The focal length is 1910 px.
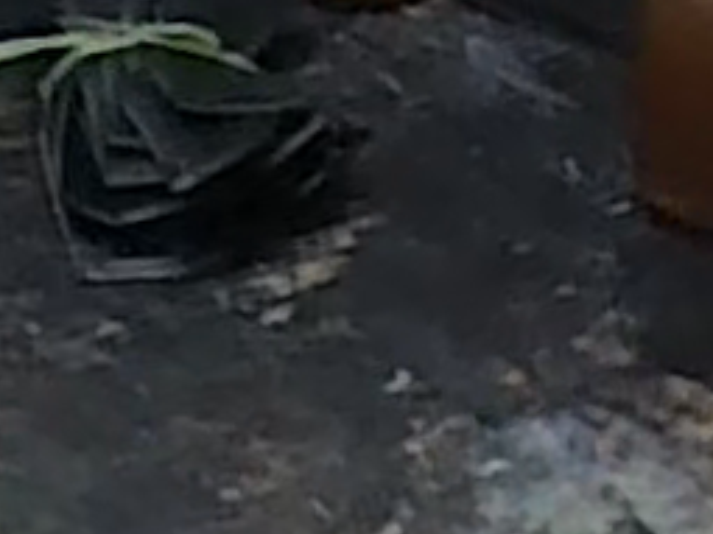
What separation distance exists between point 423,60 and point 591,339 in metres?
0.177

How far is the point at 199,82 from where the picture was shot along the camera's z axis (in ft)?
2.181

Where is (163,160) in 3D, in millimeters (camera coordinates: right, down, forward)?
(-57, -32, 597)

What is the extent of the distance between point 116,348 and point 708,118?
0.196 metres

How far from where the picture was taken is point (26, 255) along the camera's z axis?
0.633 m

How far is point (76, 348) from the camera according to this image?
593 mm

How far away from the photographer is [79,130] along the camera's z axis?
63.6 cm

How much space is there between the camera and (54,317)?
1.993 feet

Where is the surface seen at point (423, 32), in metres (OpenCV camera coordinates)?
(0.026, -0.090, 0.737)

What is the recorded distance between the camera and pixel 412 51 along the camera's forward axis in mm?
731

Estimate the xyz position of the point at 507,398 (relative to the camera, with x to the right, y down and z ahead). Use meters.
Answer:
(0.044, 0.039, 0.565)

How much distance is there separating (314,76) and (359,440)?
210 mm

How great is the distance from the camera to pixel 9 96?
2.345 ft

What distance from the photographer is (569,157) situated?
66.6 centimetres

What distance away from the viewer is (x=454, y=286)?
611 mm
